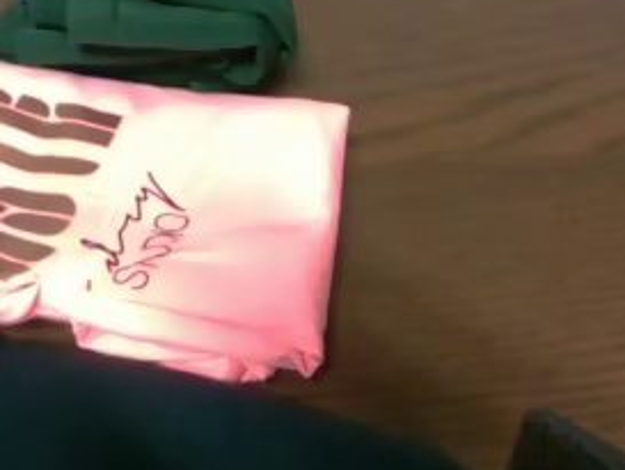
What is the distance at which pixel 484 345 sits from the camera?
275mm

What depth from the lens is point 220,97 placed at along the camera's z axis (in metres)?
0.297

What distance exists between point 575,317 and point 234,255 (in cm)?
12.3

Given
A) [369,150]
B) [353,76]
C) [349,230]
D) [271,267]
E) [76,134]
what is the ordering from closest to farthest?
[271,267] → [76,134] → [349,230] → [369,150] → [353,76]

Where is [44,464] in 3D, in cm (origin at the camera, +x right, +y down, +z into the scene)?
(-7.3, 6.3, 19.6)

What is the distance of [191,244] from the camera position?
0.251 meters

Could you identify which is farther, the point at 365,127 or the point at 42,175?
the point at 365,127

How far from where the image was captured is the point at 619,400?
0.267m

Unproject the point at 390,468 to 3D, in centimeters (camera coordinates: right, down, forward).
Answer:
(2.0, 6.5, 22.1)

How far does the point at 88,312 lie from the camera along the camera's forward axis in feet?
0.779

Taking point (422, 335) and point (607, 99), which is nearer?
point (422, 335)

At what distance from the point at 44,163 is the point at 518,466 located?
20.9cm

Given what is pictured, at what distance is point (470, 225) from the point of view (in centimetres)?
31.2

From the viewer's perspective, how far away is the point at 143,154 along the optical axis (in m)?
0.271

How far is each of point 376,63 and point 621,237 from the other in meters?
0.135

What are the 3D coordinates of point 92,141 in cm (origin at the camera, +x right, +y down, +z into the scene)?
(-8.3, -3.6, 27.2)

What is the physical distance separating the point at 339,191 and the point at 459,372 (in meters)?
0.076

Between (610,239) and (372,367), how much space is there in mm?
113

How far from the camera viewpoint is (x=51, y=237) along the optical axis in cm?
24.5

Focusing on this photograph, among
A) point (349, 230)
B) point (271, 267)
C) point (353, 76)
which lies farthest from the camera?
point (353, 76)

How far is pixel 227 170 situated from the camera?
0.885ft
